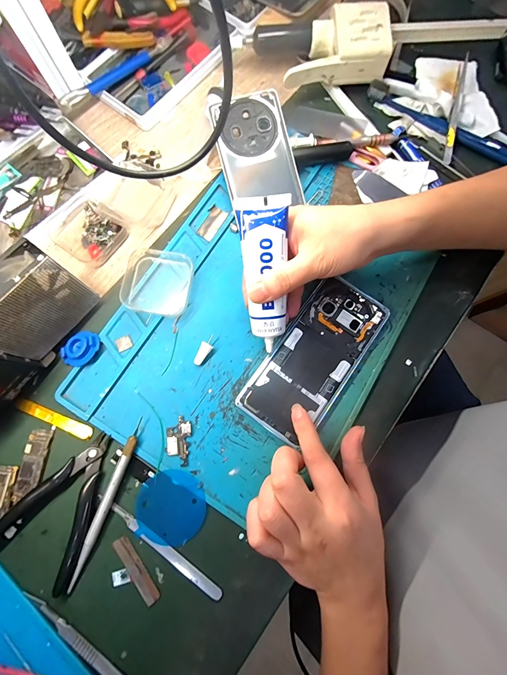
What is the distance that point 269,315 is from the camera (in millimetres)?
248

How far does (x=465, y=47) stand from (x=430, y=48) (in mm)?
42

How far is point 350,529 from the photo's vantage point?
205 millimetres

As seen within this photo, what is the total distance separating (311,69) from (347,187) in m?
0.133

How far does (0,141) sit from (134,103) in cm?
15.1

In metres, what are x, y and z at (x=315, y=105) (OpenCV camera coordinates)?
(0.075, -0.280, 0.350)

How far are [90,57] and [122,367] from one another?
1.297ft

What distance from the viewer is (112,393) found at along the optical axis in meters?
0.271

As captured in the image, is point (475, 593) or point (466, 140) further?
point (466, 140)

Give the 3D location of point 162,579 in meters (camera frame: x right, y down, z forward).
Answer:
(-0.076, 0.203, 0.244)

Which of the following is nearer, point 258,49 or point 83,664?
point 83,664

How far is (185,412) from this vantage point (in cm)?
27.0

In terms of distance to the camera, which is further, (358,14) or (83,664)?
(358,14)

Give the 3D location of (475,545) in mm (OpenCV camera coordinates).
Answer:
(171, 160, 223)

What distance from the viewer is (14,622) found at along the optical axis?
22.9 centimetres

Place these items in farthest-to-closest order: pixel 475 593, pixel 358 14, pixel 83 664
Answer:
1. pixel 358 14
2. pixel 83 664
3. pixel 475 593

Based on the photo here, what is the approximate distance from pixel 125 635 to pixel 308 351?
280 millimetres

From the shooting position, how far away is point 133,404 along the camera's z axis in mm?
270

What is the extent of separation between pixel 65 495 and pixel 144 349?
0.142 m

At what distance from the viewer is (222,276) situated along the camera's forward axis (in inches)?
11.73

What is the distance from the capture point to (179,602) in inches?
9.44

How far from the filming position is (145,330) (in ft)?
0.931

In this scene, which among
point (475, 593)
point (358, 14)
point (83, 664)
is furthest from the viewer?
point (358, 14)
